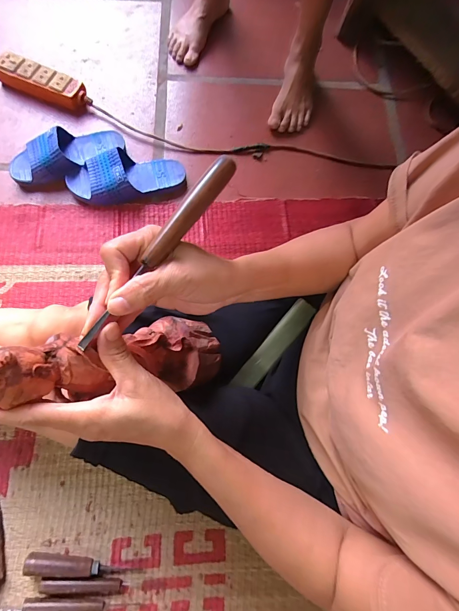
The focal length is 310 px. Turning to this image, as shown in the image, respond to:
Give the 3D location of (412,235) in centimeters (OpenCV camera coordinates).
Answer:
(13.4, -5.2, 26.4)

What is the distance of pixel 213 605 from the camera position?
429 millimetres

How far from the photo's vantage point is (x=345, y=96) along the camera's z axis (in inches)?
31.37

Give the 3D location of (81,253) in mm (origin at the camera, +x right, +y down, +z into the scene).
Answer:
(-280, -95, 549)

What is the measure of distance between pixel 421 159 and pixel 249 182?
39.4cm

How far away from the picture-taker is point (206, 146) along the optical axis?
664 millimetres

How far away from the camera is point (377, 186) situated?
2.278ft

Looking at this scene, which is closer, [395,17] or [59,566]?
[59,566]

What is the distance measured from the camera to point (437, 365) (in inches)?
8.64

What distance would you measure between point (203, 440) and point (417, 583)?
0.163m

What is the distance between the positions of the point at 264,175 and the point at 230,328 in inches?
15.62

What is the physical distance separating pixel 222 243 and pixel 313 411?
367 millimetres

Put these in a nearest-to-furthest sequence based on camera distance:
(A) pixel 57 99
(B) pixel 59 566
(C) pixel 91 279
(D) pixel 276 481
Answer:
(D) pixel 276 481
(B) pixel 59 566
(C) pixel 91 279
(A) pixel 57 99

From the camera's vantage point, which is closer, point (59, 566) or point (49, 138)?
point (59, 566)

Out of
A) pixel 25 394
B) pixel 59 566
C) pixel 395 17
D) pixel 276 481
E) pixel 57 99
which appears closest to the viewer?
pixel 25 394

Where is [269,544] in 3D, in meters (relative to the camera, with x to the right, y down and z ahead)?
(0.031, 0.209, 0.272)

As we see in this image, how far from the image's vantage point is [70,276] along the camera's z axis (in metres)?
0.531

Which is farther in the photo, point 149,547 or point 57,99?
point 57,99

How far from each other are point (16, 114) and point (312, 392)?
767mm

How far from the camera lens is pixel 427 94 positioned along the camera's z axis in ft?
2.638

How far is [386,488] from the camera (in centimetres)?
23.4

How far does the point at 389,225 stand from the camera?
33.1 centimetres

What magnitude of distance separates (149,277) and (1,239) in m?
0.484
